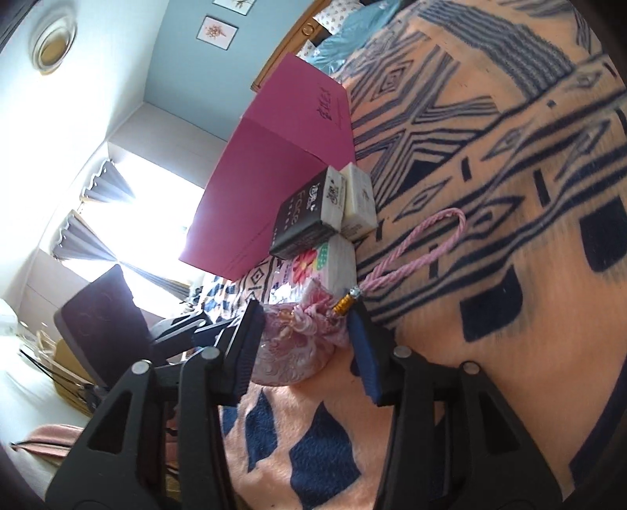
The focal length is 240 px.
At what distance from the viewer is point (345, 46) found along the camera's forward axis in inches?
42.88

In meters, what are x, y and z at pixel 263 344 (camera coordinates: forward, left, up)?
(0.124, 0.022, -0.054)

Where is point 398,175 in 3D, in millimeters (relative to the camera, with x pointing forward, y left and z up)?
(151, -65, 48)

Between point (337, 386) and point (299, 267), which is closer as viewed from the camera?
point (337, 386)

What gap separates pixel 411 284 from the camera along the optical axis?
112 mm

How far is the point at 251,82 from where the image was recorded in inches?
80.55

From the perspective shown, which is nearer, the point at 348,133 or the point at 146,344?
the point at 146,344

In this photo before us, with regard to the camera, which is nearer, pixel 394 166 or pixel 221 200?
pixel 394 166

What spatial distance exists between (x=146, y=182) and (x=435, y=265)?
3082mm

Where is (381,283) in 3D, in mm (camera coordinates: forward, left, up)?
(124, -42, -20)

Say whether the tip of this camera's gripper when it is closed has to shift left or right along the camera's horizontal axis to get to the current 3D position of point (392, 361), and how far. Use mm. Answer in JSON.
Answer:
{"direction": "right", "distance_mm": 30}

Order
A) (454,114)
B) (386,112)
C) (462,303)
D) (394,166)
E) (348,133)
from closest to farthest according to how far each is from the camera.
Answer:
(462,303) → (454,114) → (394,166) → (386,112) → (348,133)

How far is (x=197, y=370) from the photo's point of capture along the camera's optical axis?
0.068 meters

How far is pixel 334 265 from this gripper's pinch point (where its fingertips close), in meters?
0.033

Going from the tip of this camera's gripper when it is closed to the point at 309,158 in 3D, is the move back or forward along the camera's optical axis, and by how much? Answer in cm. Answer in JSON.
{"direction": "forward", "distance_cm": 4.3}

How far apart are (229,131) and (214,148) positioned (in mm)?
291

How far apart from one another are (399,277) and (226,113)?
297.7 centimetres

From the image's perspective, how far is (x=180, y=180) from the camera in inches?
95.42

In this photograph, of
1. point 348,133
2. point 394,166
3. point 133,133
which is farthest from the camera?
point 133,133

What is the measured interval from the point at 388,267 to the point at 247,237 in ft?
0.598

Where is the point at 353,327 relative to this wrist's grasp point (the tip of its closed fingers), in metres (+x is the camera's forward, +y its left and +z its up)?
(-0.025, -0.022, 0.000)

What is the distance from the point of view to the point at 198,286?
2.323m

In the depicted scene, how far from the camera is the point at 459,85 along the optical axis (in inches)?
4.64

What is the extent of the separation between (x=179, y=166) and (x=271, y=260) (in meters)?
2.660

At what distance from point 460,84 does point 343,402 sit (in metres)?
0.222

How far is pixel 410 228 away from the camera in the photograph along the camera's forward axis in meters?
0.126

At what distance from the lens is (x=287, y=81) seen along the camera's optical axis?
0.206 m
